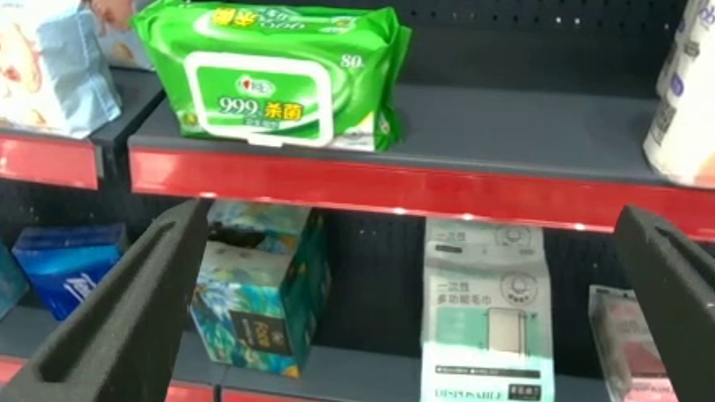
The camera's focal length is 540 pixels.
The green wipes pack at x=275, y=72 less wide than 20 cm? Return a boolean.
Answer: True
